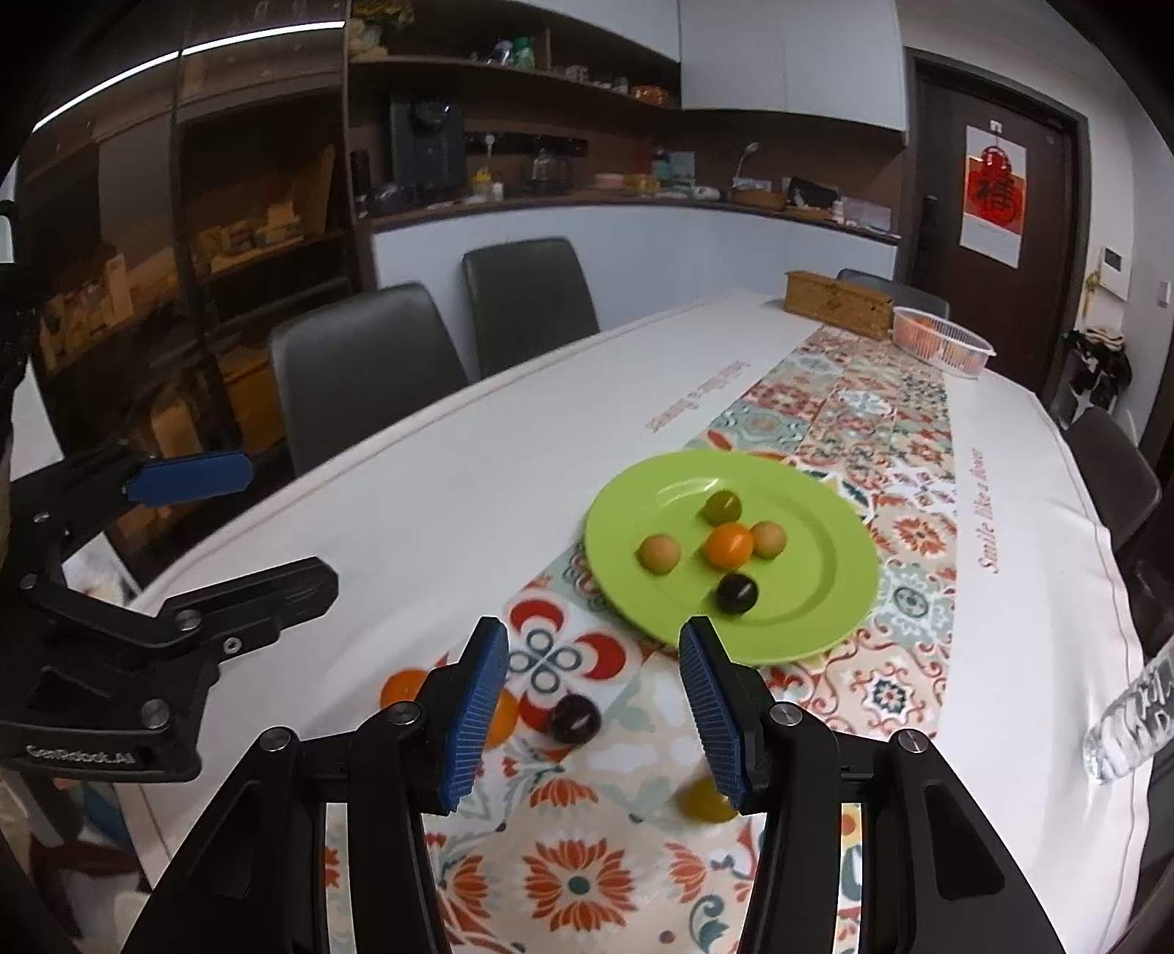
Question: Find the true width of the orange located at x=727, y=548. Reply in plain English.
Answer: Just about 3.4 centimeters.

Question: how far away is the orange located at x=727, y=548 from the green plate located at x=817, y=588
Reply in plain English.
Answer: About 7.4 centimeters.

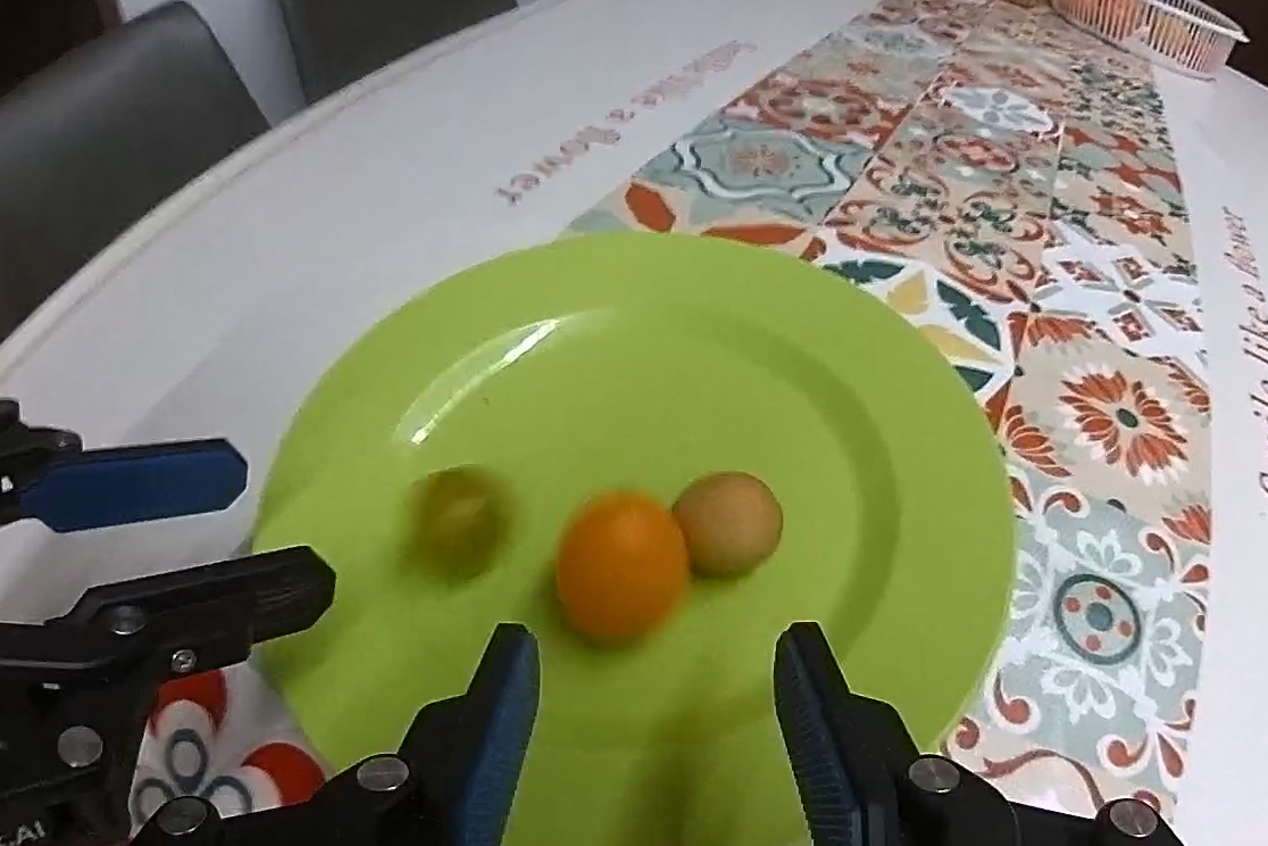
Question: how far away is the orange located at x=624, y=564 from the green plate located at x=580, y=370
Reply in plain English.
Answer: About 9.5 centimeters.

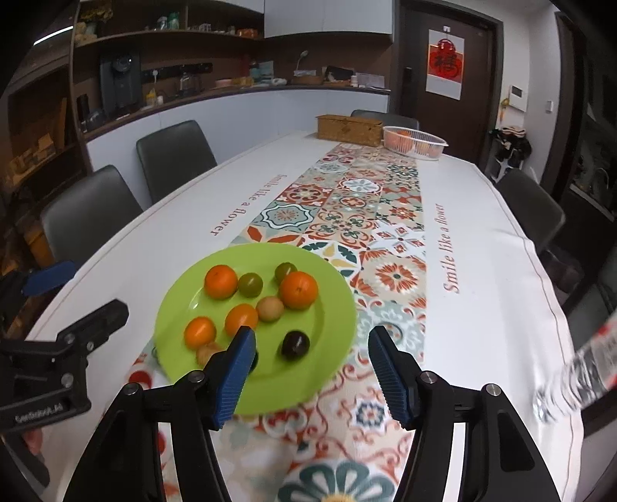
Question: how far away is the green plate located at x=279, y=384 from the orange located at x=299, y=290
Reply in plain English.
Answer: About 9.5 centimeters.

